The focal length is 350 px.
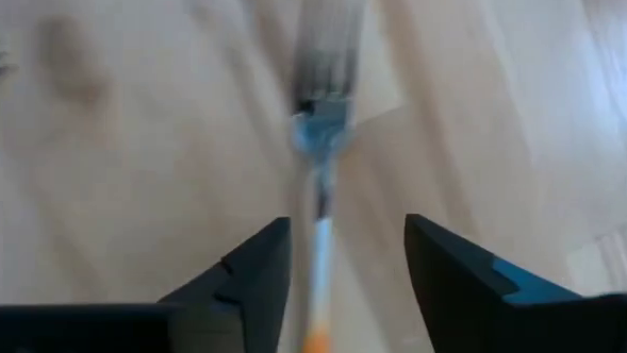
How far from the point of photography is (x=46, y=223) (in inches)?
4.88

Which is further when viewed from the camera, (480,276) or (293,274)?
(293,274)

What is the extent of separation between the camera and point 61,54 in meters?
0.120

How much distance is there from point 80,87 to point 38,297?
0.077 m

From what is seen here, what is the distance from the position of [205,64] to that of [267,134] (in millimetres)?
34

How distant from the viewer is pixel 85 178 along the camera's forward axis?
125mm

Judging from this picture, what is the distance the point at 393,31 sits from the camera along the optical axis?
0.135m

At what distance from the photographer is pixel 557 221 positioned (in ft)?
0.493

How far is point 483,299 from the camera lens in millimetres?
63

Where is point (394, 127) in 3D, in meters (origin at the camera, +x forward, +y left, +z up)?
(0.138, -0.032, 0.020)

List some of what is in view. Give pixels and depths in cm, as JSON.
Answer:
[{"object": "red-orange-handled fork", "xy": [320, 139], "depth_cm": 13.5}]

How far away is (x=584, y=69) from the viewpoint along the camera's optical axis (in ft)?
0.481

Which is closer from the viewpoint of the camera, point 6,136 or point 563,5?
point 6,136

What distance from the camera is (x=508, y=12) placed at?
140mm

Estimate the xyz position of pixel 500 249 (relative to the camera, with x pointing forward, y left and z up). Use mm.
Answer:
(148, -80, -31)

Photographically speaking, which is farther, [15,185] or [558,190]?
[558,190]

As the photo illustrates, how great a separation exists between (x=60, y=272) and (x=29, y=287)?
0.45 inches

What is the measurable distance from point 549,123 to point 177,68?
0.154m
